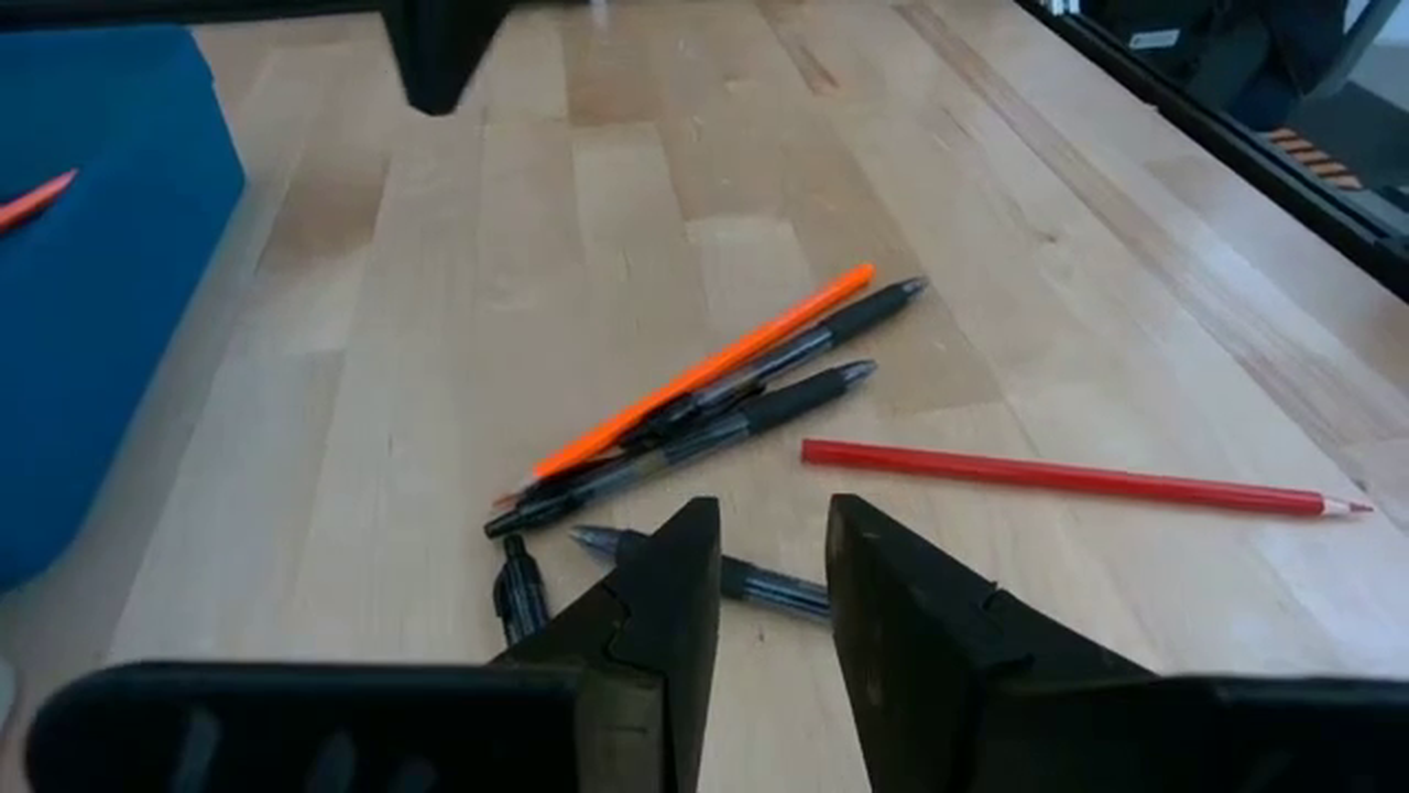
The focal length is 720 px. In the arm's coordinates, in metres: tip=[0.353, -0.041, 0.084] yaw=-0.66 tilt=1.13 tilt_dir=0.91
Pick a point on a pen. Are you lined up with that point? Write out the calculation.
Pen: at (800, 397)
Going straight down, the gripper lands at: (758, 742)
Gap right in the image ≈ 0.020 m
Gap up in the image ≈ 0.108 m
Image right, in the arm's axes = (cos(yaw), sin(yaw)) = (cos(-0.66), sin(-0.66)) = (0.790, -0.613)
Image up, in the arm's axes = (-sin(yaw), cos(yaw)) = (0.613, 0.790)
Move = gap right * image right + gap up * image up = 0.020 * (0.790, -0.613) + 0.108 * (0.613, 0.790) = (0.082, 0.073) m
New position = tip + move = (0.353, -0.041) + (0.082, 0.073) = (0.435, 0.032) m
Length of the move = sqrt(0.082^2 + 0.073^2) = 0.110 m
Lined up (within 0.02 m)? 0.110 >= 0.02, so no
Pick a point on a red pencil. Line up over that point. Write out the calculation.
Red pencil: at (824, 452)
Going straight down, the gripper lands at: (758, 742)
Gap right in the image ≈ 0.025 m
Gap up in the image ≈ 0.088 m
Image right, in the arm's axes = (cos(yaw), sin(yaw)) = (cos(-0.66), sin(-0.66)) = (0.790, -0.613)
Image up, in the arm's axes = (-sin(yaw), cos(yaw)) = (0.613, 0.790)
Move = gap right * image right + gap up * image up = 0.025 * (0.790, -0.613) + 0.088 * (0.613, 0.790) = (0.074, 0.054) m
New position = tip + move = (0.353, -0.041) + (0.074, 0.054) = (0.427, 0.013) m
Length of the move = sqrt(0.074^2 + 0.054^2) = 0.092 m
Already lined up (within 0.02 m)? 0.092 >= 0.02, so no
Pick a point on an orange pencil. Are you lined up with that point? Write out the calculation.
Orange pencil: at (839, 289)
Going straight down, the gripper lands at: (758, 742)
Gap right in the image ≈ 0.041 m
Gap up in the image ≈ 0.167 m
Image right, in the arm's axes = (cos(yaw), sin(yaw)) = (cos(-0.66), sin(-0.66)) = (0.790, -0.613)
Image up, in the arm's axes = (-sin(yaw), cos(yaw)) = (0.613, 0.790)
Move = gap right * image right + gap up * image up = 0.041 * (0.790, -0.613) + 0.167 * (0.613, 0.790) = (0.135, 0.107) m
New position = tip + move = (0.353, -0.041) + (0.135, 0.107) = (0.488, 0.066) m
Length of the move = sqrt(0.135^2 + 0.107^2) = 0.172 m
Lined up (within 0.02 m)? 0.172 >= 0.02, so no
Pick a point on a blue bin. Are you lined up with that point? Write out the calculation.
Blue bin: at (128, 283)
Going straight down, the gripper lands at: (758, 742)
Gap right in the image ≈ -0.211 m
Gap up in the image ≈ 0.139 m
Image right, in the arm's axes = (cos(yaw), sin(yaw)) = (cos(-0.66), sin(-0.66)) = (0.790, -0.613)
Image up, in the arm's axes = (-sin(yaw), cos(yaw)) = (0.613, 0.790)
Move = gap right * image right + gap up * image up = -0.211 * (0.790, -0.613) + 0.139 * (0.613, 0.790) = (-0.081, 0.239) m
New position = tip + move = (0.353, -0.041) + (-0.081, 0.239) = (0.272, 0.198) m
Length of the move = sqrt((-0.081)^2 + 0.239^2) = 0.252 m
Lined up (within 0.02 m)? 0.252 >= 0.02, so no
